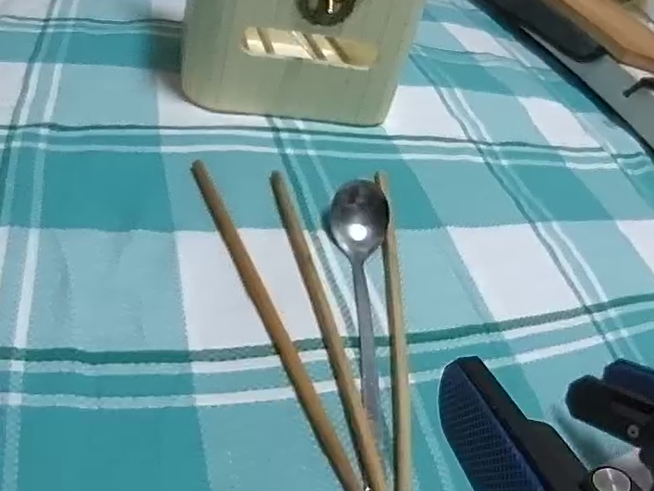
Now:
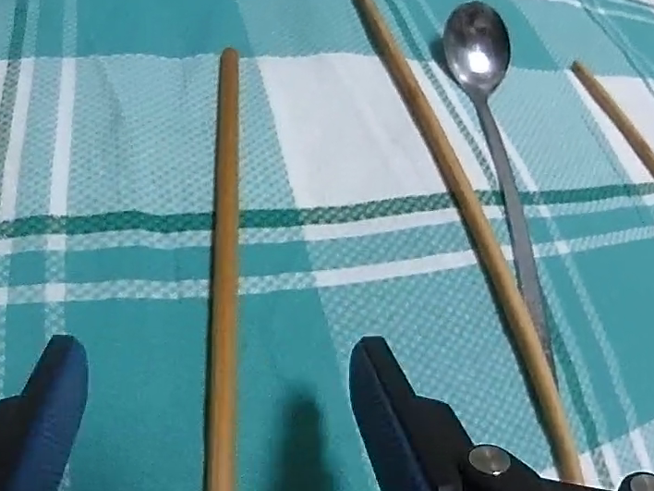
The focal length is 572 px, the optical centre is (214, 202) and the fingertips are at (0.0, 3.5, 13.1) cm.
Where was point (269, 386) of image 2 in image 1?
[153, 470]
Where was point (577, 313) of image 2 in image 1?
[415, 429]
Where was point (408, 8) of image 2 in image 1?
[309, 184]
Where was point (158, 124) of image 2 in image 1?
[94, 286]
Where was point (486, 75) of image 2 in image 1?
[364, 241]
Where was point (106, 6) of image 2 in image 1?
[65, 186]
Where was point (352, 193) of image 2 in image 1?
[233, 340]
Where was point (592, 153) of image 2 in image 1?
[457, 298]
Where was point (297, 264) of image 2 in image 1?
[184, 389]
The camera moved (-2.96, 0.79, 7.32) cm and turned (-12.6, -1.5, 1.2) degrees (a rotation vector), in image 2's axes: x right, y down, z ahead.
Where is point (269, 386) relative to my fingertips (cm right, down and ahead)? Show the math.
In image 1: (153, 470)
Lens distortion: too large to triangulate
Depth ≈ 14.2 cm
Right of the camera = (x - centre x) × depth / focal length = (269 - 214) × 14.2 / 572 = 1.4 cm
Down from the camera = (y - centre y) × depth / focal length = (386 - 202) × 14.2 / 572 = 4.6 cm
Offset = (right, down, depth) - fingertips = (1.4, 4.6, 14.2) - (0.0, 3.5, 13.1) = (1.4, 1.1, 1.1) cm
Between the fingers? maybe
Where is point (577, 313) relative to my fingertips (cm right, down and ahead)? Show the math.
In image 1: (415, 429)
Lens distortion: too large to triangulate
Depth ≈ 16.4 cm
Right of the camera ≈ 12.4 cm
Down from the camera ≈ 3.8 cm
Offset = (right, down, depth) - fingertips = (12.4, 3.8, 16.4) - (0.0, 3.5, 13.1) = (12.4, 0.3, 3.3) cm
Between the fingers? no
